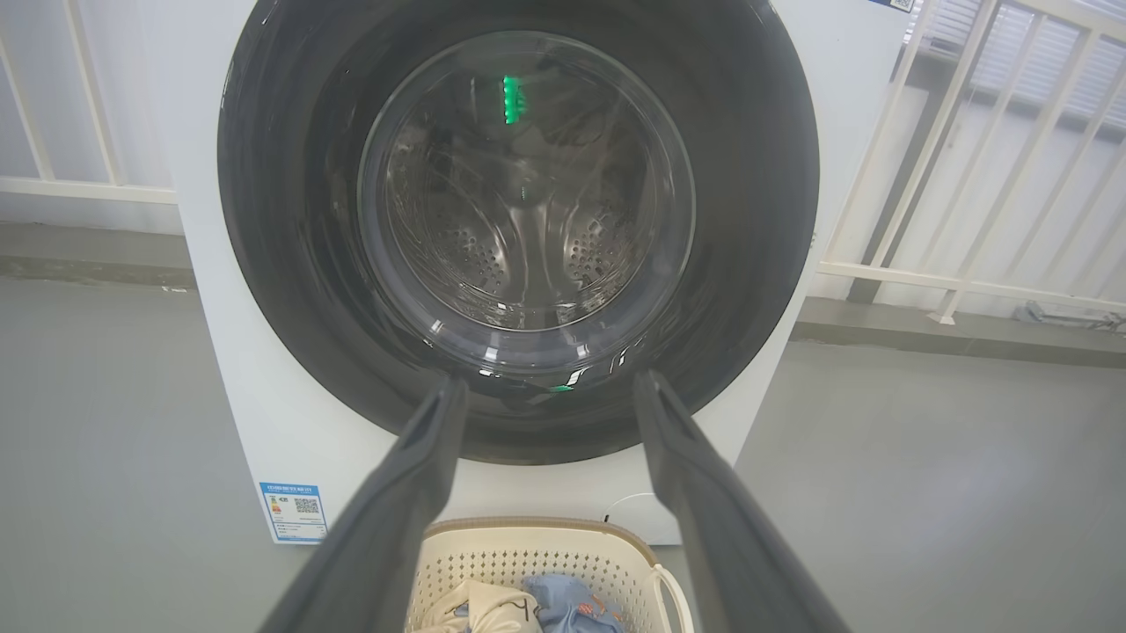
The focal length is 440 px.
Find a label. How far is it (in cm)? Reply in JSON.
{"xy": [295, 508], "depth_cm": 50.7}
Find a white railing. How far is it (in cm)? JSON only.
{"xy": [979, 282], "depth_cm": 130.3}
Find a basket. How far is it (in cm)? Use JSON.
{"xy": [490, 550], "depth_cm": 48.2}
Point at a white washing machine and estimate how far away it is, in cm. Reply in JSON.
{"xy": [514, 194], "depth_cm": 39.8}
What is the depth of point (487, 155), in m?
0.38
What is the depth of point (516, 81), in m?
0.34
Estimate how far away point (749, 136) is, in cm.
32.0
